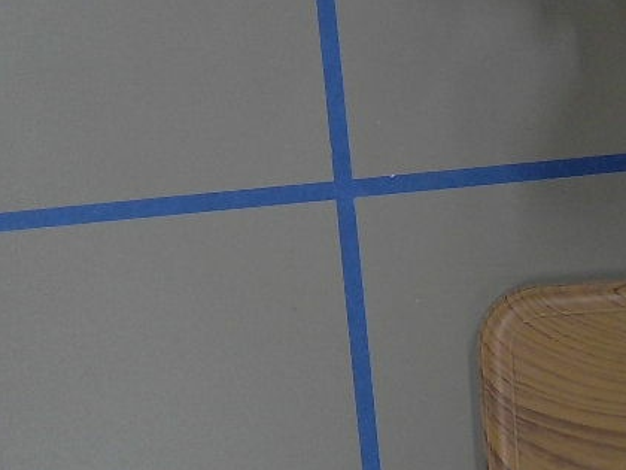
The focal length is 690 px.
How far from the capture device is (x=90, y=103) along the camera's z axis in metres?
0.372

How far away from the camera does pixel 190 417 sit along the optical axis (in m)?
0.378

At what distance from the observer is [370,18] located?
0.369 meters

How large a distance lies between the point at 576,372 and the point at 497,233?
0.083m

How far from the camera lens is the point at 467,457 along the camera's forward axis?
14.81 inches

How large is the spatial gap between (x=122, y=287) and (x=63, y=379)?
59 mm

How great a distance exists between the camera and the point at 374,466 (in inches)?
14.85

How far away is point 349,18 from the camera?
0.369 meters

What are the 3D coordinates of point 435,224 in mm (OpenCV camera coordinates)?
(67, -6, 372)

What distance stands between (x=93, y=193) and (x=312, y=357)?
146mm

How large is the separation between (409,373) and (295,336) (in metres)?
0.065

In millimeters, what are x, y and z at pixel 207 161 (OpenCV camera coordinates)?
(-56, -39, 373)

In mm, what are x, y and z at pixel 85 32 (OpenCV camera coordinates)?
(-120, -108, 371)

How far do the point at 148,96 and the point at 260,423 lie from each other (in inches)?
7.29

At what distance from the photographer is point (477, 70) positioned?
370mm

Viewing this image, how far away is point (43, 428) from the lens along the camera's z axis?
0.379 metres

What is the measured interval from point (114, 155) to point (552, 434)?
10.82 inches

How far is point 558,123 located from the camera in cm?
37.0
